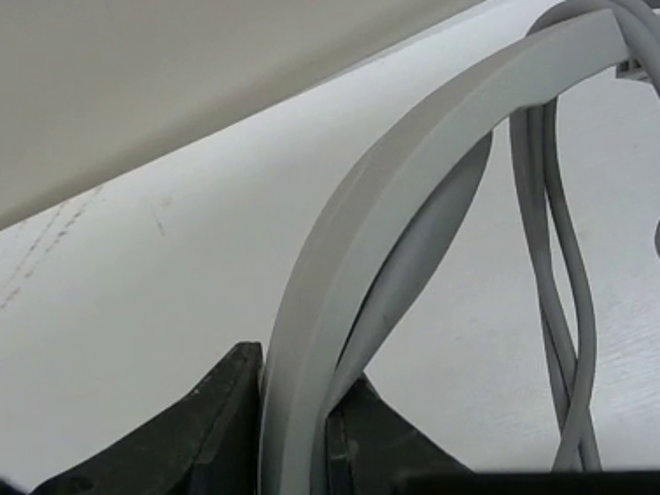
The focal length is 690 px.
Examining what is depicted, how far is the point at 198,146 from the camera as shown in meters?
0.593

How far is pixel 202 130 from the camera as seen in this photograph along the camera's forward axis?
1.963 feet

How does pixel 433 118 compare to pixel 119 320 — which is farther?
pixel 119 320

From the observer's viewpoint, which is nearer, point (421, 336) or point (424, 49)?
point (421, 336)

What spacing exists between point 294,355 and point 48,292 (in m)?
0.526

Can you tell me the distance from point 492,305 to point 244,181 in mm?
226

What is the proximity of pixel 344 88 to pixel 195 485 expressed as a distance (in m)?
0.528

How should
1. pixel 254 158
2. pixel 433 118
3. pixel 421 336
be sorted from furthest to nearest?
pixel 254 158 > pixel 421 336 > pixel 433 118

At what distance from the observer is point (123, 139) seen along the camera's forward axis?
0.583 m

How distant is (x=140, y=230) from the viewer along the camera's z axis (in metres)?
0.577

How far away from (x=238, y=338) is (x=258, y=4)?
0.815 feet

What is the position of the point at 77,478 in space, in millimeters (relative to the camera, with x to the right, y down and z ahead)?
(-28, 26, 75)

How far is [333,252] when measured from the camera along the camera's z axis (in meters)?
0.111

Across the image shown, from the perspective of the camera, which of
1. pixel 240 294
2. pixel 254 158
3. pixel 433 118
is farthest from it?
pixel 254 158

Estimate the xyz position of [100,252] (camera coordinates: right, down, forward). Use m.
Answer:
(-0.194, 0.005, 0.580)

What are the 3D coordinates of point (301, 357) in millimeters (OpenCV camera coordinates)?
(-4, 17, 105)

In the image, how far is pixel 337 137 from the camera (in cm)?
56.1

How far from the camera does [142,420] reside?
0.516m

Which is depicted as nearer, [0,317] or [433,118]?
[433,118]

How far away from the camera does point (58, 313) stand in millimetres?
569

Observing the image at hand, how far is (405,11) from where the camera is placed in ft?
1.888

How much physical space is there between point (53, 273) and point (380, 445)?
555mm

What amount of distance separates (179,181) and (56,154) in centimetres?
10.2
